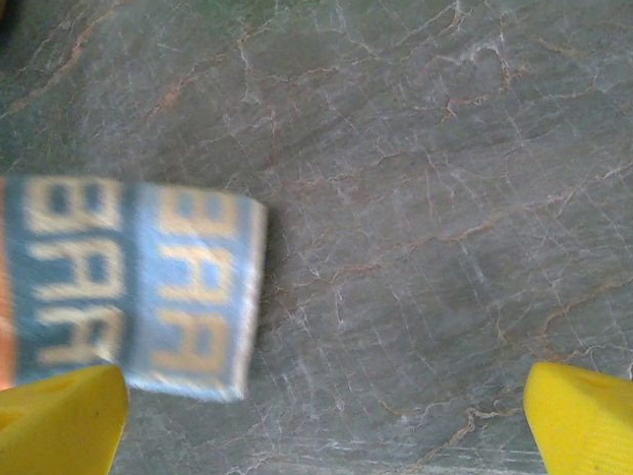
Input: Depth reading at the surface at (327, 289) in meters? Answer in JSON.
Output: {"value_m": 0.231}
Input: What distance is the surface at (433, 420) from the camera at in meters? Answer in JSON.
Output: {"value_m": 0.204}
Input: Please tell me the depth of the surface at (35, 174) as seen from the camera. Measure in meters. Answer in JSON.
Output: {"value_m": 0.327}
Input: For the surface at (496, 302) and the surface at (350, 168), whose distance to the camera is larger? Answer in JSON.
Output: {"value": "surface at (350, 168)"}
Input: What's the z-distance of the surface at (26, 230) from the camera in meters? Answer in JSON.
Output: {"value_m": 0.239}
